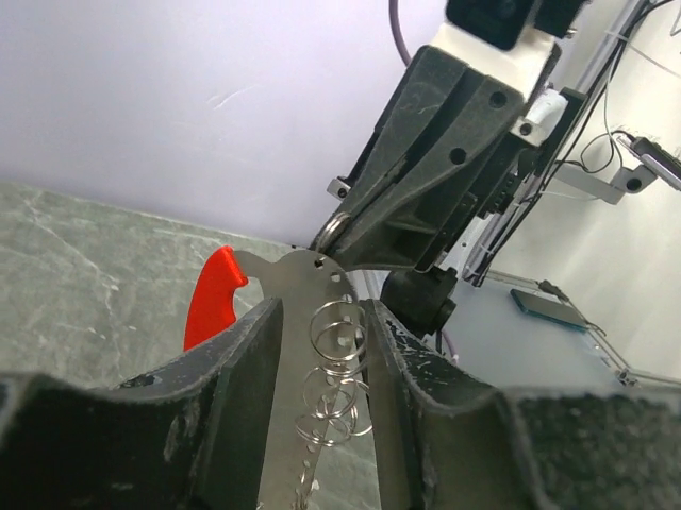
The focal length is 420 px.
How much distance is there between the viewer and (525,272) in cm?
101.8

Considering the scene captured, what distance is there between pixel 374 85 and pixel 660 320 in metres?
1.095

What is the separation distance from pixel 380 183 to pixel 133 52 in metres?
0.599

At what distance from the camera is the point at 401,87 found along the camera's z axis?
213 mm

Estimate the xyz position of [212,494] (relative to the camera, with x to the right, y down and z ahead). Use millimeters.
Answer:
(-24, 45, 78)

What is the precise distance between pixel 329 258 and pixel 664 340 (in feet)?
4.784

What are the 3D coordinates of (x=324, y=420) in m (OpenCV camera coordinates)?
(-0.006, 0.065, 0.167)

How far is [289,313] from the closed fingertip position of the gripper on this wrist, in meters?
0.023

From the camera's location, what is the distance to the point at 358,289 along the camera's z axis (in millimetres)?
692

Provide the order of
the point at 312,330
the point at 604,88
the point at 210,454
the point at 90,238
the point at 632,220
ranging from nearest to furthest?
the point at 210,454 < the point at 312,330 < the point at 90,238 < the point at 604,88 < the point at 632,220

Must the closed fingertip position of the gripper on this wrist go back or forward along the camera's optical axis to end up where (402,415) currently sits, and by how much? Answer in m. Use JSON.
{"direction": "back", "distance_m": 0.088}

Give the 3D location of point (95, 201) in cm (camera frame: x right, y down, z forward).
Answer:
(-39.2, -9.1, 66.3)

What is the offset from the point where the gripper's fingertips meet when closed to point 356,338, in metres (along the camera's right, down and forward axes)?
(0.005, 0.012, 0.010)

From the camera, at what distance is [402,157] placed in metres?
0.187

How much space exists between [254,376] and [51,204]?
66.0 centimetres

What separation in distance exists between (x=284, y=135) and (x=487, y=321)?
0.484 m

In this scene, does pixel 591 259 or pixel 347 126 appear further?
pixel 591 259

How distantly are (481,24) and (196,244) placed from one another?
1.778ft

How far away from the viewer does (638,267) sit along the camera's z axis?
1061mm

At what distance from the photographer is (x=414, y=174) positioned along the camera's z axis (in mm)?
181

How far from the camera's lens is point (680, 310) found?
1164 mm

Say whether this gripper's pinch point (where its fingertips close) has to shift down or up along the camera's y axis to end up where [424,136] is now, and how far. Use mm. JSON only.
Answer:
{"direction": "up", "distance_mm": 75}

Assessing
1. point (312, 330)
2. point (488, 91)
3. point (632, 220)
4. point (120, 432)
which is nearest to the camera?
point (120, 432)

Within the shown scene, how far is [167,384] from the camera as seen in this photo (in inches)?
2.90

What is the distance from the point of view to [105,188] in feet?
2.311

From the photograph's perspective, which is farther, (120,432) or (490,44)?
(490,44)
